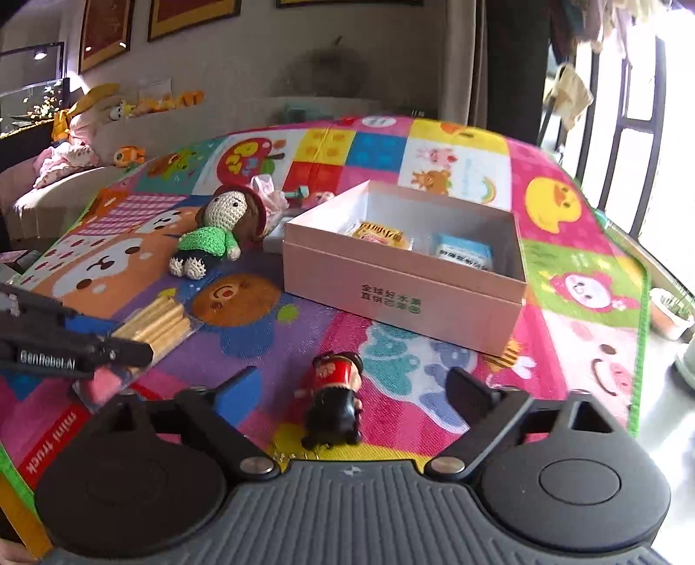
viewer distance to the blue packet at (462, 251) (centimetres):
28.5
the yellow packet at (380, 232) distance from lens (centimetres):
31.3
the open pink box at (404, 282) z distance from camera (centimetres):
23.7
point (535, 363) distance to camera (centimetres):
23.2
